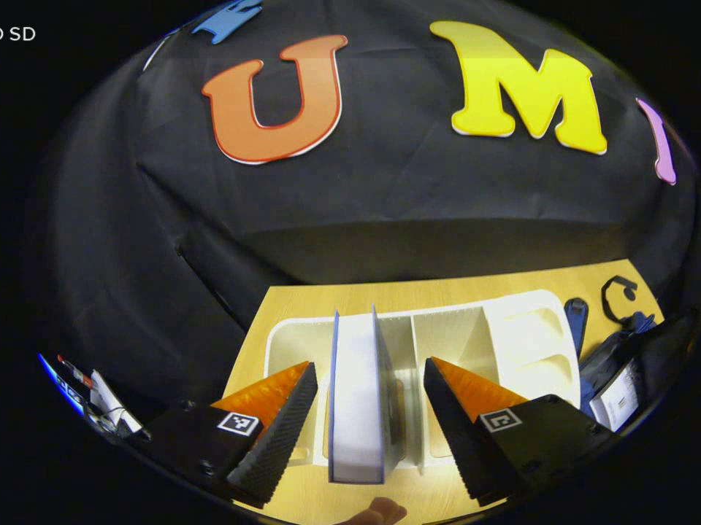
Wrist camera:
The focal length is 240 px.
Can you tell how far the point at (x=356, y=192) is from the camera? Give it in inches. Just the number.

14.3

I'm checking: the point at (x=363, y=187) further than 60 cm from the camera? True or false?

False.

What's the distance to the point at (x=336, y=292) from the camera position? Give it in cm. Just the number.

50.1

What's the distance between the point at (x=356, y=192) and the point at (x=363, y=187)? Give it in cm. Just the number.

1.5

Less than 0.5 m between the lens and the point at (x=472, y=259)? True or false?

True.

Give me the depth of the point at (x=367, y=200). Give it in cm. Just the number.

36.9

